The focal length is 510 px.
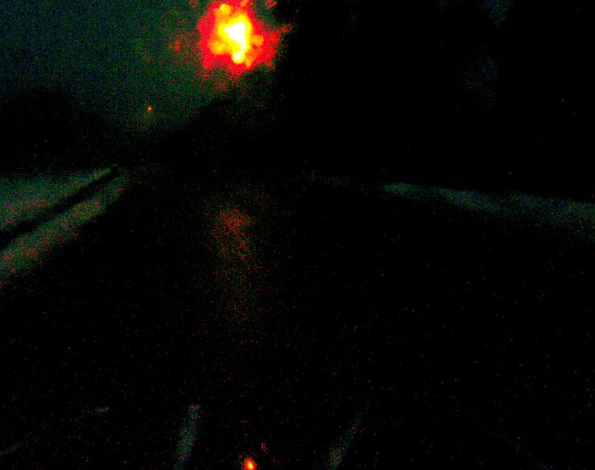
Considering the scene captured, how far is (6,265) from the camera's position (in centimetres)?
627

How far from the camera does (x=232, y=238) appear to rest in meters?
8.96

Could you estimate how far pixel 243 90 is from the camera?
5063 centimetres

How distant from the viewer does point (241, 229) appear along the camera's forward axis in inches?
392

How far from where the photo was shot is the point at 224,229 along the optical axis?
9818mm

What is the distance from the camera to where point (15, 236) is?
28.1 ft

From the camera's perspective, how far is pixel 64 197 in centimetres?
1459

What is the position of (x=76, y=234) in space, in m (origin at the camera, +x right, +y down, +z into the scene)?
(-3.97, 0.04, 8.63)

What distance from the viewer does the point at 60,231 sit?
873 cm

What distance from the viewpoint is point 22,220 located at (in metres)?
10.00
